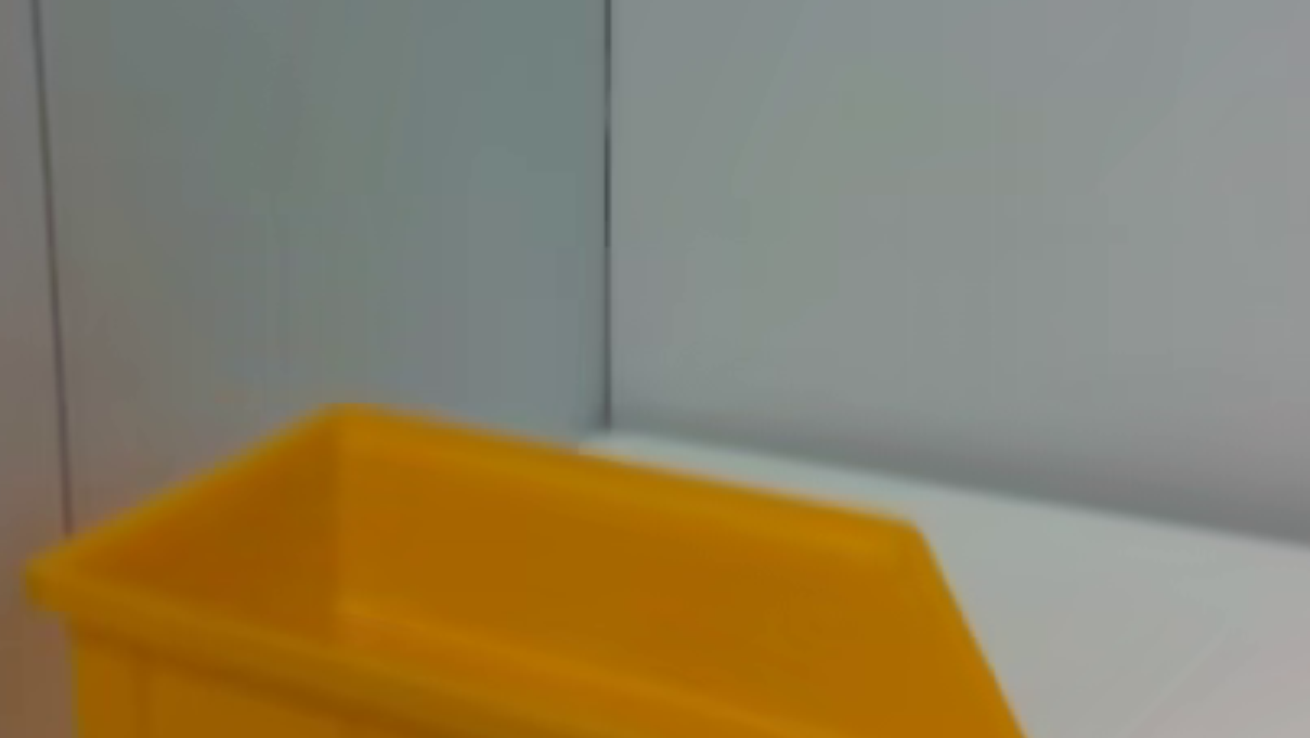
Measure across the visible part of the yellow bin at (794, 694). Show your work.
Real size ≈ 22.8 cm
Edges: (76, 664), (983, 664)
Size in pixels = 983 - 76 = 907 px
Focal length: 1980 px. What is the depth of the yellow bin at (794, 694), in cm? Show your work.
Depth = focal length * real size / size in pixels = 1980 * 22.8 / 907 = 49.8 cm
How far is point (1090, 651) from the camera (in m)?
0.646
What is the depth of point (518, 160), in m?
0.850
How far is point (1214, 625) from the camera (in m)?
0.662
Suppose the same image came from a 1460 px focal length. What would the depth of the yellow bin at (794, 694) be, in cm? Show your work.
Depth = focal length * real size / size in pixels = 1460 * 22.8 / 907 = 36.7 cm
